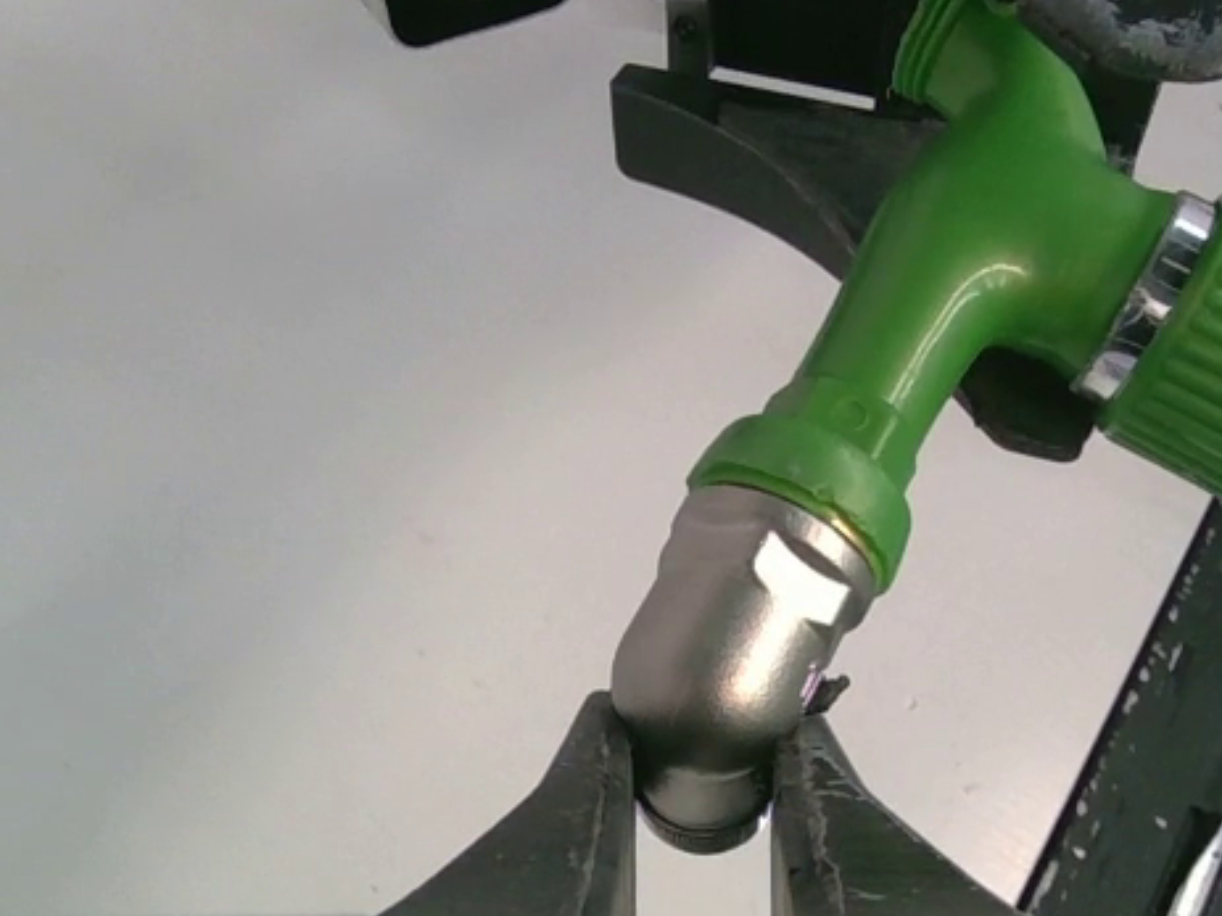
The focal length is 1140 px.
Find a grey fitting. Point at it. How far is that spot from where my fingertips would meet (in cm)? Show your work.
Where the fingertips would meet: pixel (712, 720), depth ≈ 14.9 cm
Grey fitting: pixel (761, 595), depth ≈ 12.5 cm
Forward = object depth − fingertip depth = 12.5 − 14.9 = -2.4 cm
Right of the fingertips ≈ 0.6 cm
Down from the fingertips ≈ -1.7 cm
Straight-line distance = √(forward² + right² + down²) = √((-2.4)² + 0.6² + (-1.7)²) = 3.0 cm
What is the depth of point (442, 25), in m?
0.219
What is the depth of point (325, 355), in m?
0.446
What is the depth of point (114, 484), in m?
0.407
